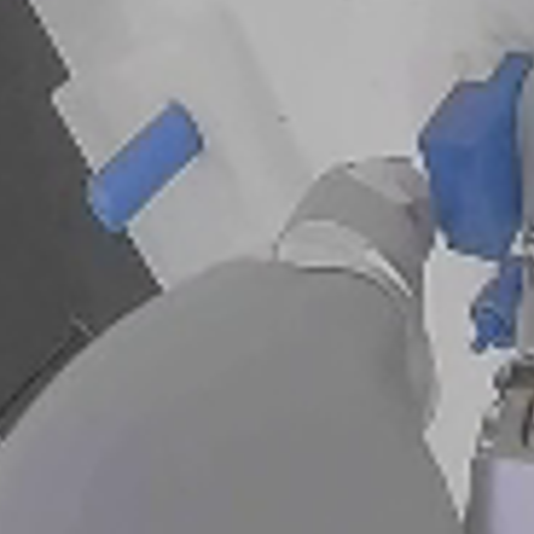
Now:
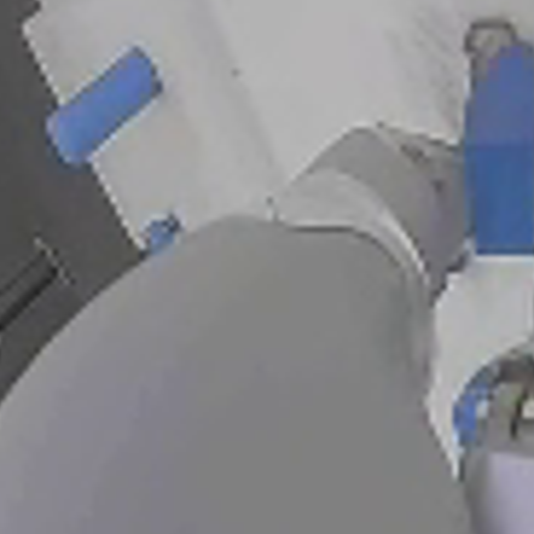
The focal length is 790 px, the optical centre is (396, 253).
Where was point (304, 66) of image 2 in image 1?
[360, 104]
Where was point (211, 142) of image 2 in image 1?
[257, 195]
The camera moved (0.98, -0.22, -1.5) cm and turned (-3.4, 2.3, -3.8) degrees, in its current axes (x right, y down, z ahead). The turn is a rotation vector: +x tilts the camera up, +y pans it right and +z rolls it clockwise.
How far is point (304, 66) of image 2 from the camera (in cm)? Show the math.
Same point in image 1: (360, 104)
Lens distortion: too large to triangulate
Depth by eye: about 20.6 cm
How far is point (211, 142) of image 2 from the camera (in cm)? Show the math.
Same point in image 1: (257, 195)
Lens distortion: too large to triangulate
Depth by eye: about 24.2 cm
